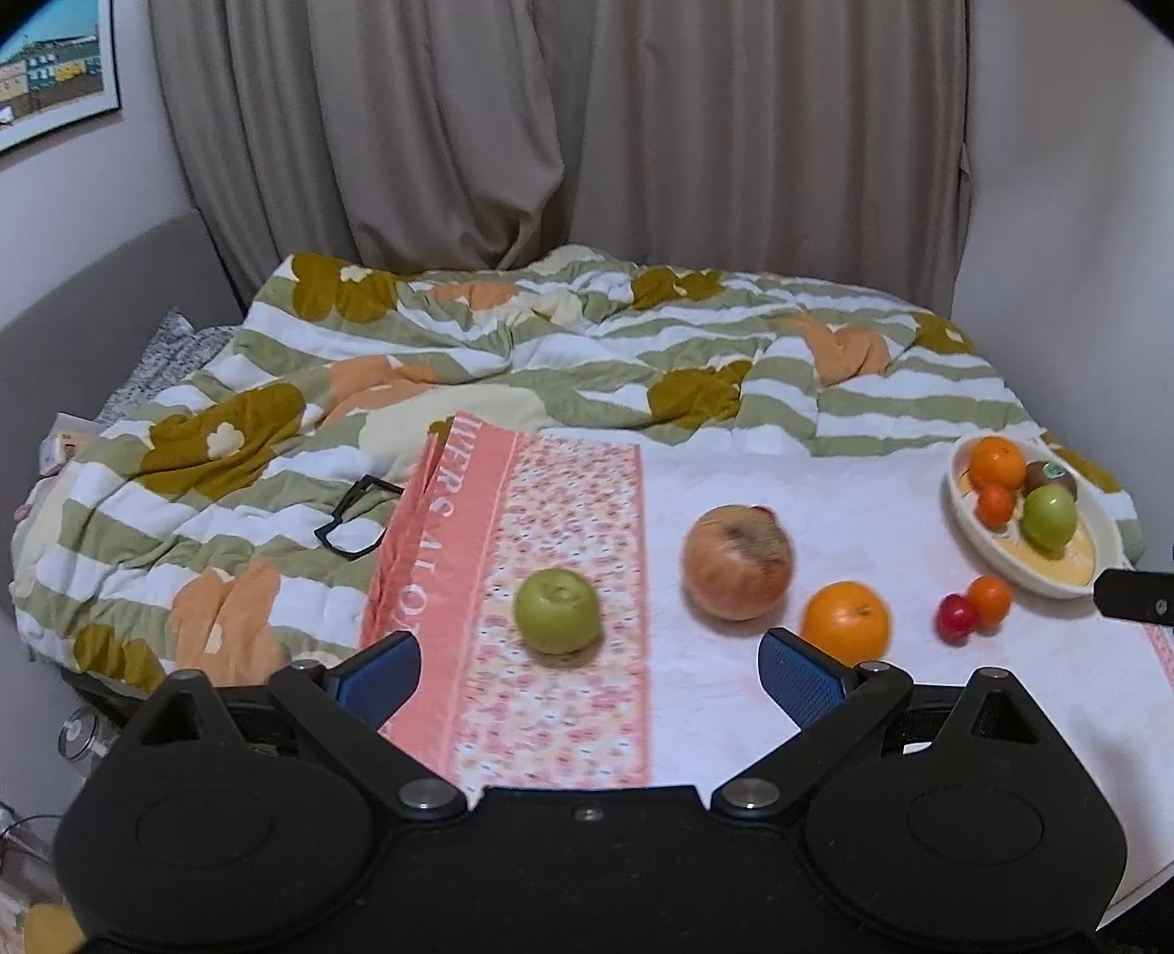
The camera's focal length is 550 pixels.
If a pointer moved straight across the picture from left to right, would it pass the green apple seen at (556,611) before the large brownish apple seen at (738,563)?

Yes

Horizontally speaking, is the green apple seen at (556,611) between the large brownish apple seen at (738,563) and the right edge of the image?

No

